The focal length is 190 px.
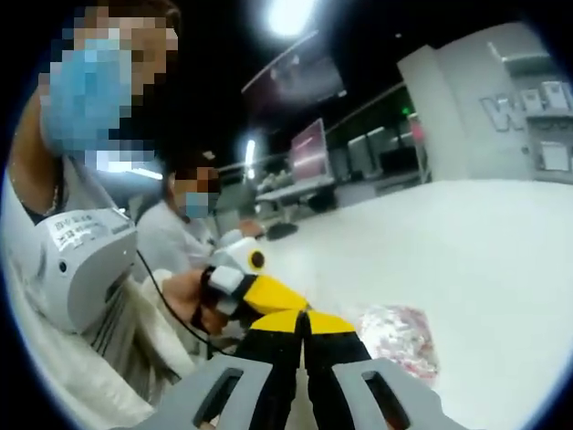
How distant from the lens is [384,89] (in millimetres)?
2832

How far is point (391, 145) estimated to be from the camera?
3.136 metres

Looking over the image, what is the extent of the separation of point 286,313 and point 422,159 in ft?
10.446

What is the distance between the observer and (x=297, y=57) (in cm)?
62.8

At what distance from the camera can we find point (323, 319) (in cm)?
9.2

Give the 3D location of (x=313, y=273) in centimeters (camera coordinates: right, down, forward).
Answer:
(4.1, 9.0, 28.7)

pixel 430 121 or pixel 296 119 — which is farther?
pixel 430 121

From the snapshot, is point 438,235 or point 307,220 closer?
point 438,235

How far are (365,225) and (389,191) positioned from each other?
2137 mm

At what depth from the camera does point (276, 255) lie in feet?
1.371

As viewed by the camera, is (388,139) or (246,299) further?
(388,139)

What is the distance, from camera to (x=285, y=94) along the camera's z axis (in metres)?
0.749

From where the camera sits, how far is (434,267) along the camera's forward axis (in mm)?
191

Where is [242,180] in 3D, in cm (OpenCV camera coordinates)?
(-99.9, -78.3, 424.3)

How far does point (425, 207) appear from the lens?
18.47 inches

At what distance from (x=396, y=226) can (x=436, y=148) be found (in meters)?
2.783

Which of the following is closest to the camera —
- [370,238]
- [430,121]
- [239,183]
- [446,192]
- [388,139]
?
[370,238]

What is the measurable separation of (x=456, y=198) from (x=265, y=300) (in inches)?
26.98

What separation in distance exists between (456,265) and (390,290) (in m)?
0.104

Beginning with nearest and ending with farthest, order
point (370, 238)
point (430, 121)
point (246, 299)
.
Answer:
point (246, 299), point (370, 238), point (430, 121)

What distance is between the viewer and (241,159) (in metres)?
4.196

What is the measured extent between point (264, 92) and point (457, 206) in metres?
0.952

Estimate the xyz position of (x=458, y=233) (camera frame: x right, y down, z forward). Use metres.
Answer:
(0.310, 0.031, 0.246)
